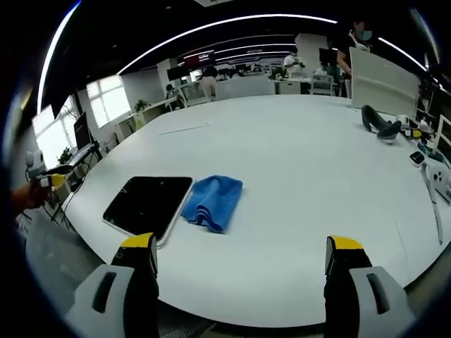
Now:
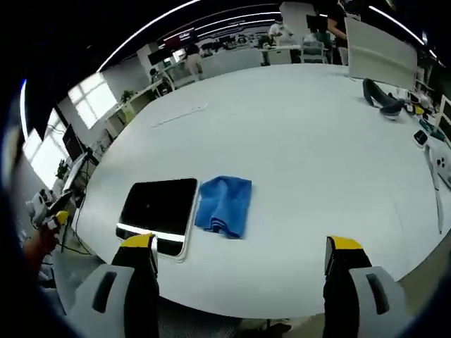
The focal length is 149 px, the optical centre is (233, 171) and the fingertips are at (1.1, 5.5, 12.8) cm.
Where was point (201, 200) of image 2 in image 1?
[192, 195]
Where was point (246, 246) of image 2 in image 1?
[229, 240]
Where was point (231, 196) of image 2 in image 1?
[221, 194]
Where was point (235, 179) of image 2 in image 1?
[226, 179]
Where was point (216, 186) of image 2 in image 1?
[208, 184]
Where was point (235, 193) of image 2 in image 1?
[225, 192]
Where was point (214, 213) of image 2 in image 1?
[201, 201]
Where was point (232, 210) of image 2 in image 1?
[219, 205]
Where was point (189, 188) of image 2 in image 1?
[183, 185]
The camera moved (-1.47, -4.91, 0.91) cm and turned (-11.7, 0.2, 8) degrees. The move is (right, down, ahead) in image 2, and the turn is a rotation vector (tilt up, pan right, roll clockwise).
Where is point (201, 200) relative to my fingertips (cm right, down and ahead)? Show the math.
Same point in image 1: (192, 195)
Lens distortion: small
With the camera's turn undone = (192, 195) rotated by (11.7, -0.2, -8) degrees = (194, 170)
Shift in y = 170 - 200 = -30 px
Pixels from centre = 170 - 171 = -1 px
Depth = (focal length × move down - pixels from centre × move ahead) / shift = (149 × (-4.91) - (-1) × 0.91) / (-30) = (-731.59 - (-0.91)) / (-30) = -730.68 / (-30) = 24.4 cm
Right of the camera ≈ -5.5 cm
Down from the camera ≈ 4.9 cm
From the fingertips = (right, down, depth) - fingertips = (-5.5, 4.9, 24.4) - (1.1, 5.5, 12.8) = (-6.6, -0.6, 11.6) cm
Between the fingers? no
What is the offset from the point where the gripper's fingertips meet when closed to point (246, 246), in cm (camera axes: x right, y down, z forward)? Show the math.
Same point in image 1: (229, 240)
Lens distortion: small
With the camera's turn undone = (229, 240) rotated by (11.7, -0.2, -8) degrees = (236, 206)
Shift in y = 206 - 246 = -40 px
Pixels from centre = 206 - 171 = 35 px
Depth = (focal length × move down - pixels from centre × move ahead) / shift = (149 × (-4.91) - 35 × 0.91) / (-40) = (-731.59 - 31.85) / (-40) = -763.44 / (-40) = 19.1 cm
Right of the camera ≈ 1.8 cm
Down from the camera ≈ 10.6 cm
From the fingertips = (right, down, depth) - fingertips = (1.8, 10.6, 19.1) - (1.1, 5.5, 12.8) = (0.7, 5.1, 6.3) cm
Between the fingers? no
